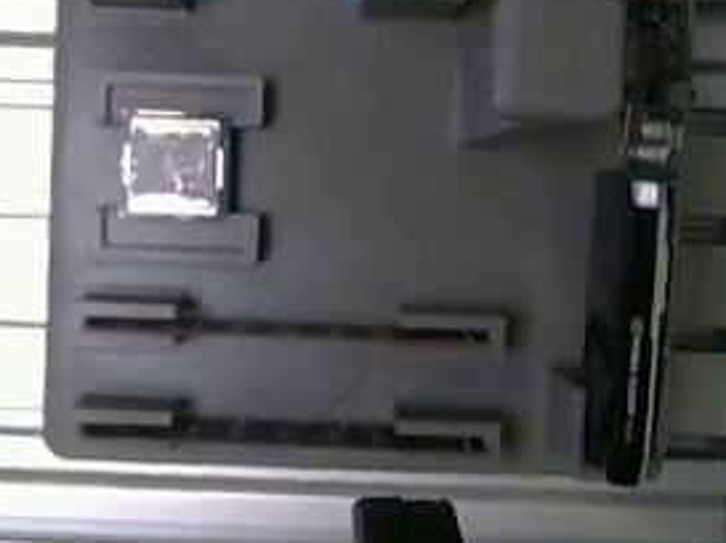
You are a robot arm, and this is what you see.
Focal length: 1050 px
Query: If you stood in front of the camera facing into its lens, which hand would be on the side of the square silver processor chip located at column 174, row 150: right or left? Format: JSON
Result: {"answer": "right"}
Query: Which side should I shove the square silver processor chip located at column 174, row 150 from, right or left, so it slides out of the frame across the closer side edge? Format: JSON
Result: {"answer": "right"}
